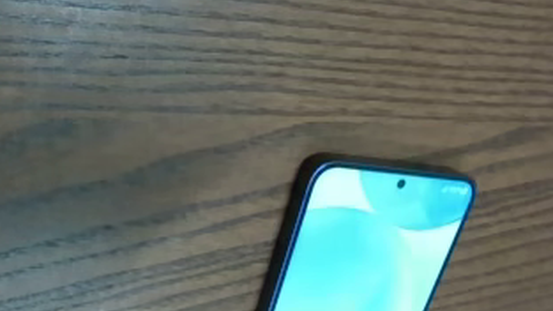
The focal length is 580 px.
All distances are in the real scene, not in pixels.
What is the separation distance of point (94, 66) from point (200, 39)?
0.031 meters

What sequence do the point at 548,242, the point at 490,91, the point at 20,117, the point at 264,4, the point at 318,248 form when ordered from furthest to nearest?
the point at 548,242, the point at 490,91, the point at 318,248, the point at 264,4, the point at 20,117

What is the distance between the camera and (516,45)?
8.85 inches

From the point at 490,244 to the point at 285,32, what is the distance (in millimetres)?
142

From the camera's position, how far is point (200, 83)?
16.9 centimetres

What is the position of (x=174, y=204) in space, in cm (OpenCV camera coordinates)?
(-3.2, 1.5, 17.8)

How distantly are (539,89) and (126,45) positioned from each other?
0.163 m

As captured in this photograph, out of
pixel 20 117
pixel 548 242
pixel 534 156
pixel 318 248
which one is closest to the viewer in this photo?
pixel 20 117

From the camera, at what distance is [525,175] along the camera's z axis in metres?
0.254

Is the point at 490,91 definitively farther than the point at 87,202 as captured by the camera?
Yes

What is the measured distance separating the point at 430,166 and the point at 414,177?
0.63 inches

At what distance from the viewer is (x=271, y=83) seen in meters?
0.181

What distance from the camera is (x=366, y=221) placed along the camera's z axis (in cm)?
21.0

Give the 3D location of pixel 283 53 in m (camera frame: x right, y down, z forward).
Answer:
(0.001, -0.030, 0.180)

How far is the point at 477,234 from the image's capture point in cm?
25.3

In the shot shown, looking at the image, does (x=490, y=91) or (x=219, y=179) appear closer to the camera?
(x=219, y=179)

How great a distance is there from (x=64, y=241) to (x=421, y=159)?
132 mm

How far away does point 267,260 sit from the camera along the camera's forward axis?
8.03 inches

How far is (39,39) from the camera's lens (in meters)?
0.143

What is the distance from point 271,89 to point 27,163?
76 mm

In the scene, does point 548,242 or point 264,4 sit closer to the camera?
point 264,4

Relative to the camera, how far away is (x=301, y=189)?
19.6 centimetres

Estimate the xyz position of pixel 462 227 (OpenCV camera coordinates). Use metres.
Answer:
(0.070, 0.028, 0.233)
